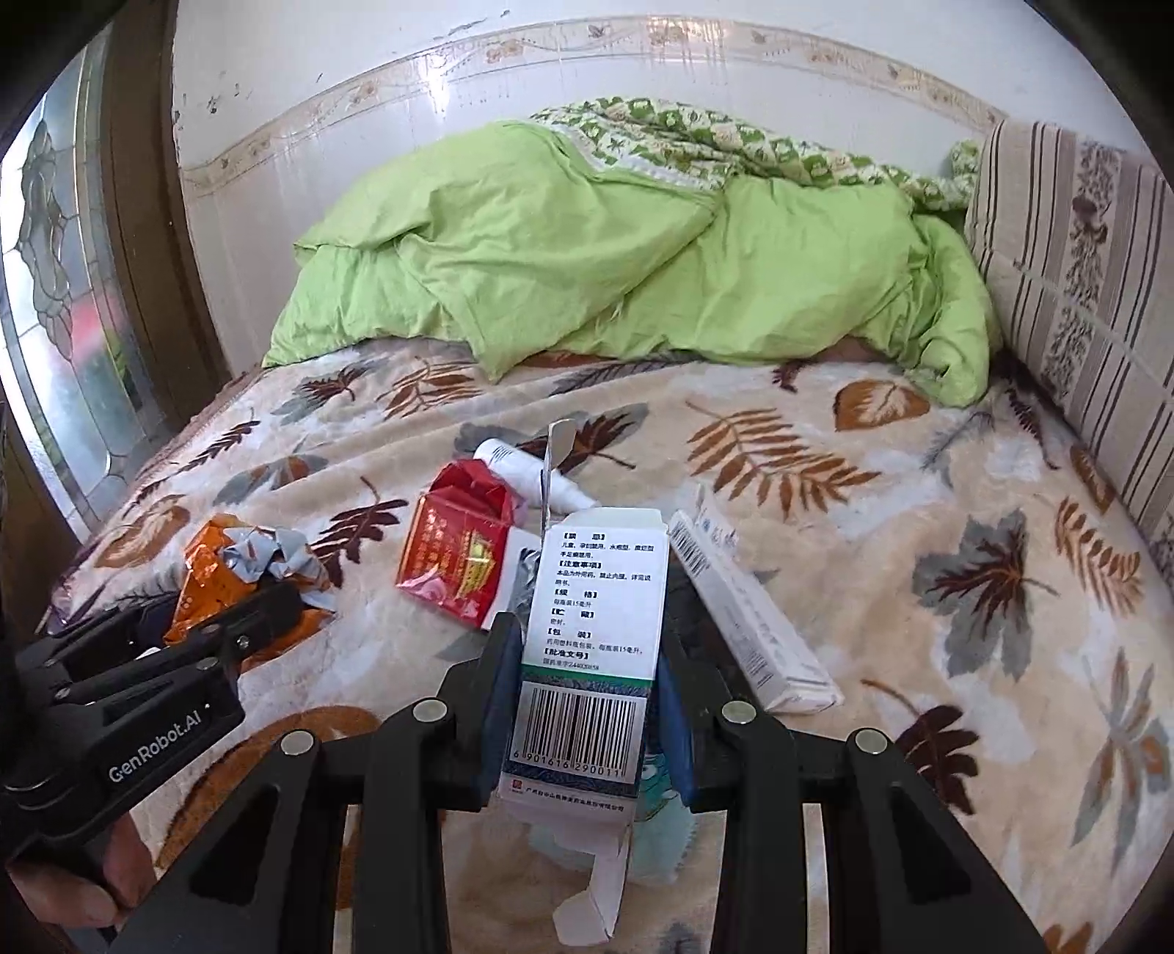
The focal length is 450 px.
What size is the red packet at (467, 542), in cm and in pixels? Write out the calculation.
Actual size ≈ 7.7 cm
Endpoints: (436, 604), (500, 481)
Size in the image = √((500 − 436)² + (604 − 481)²) = 139 px
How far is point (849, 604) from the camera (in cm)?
20.5
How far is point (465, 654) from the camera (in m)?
0.217
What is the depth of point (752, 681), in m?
0.150
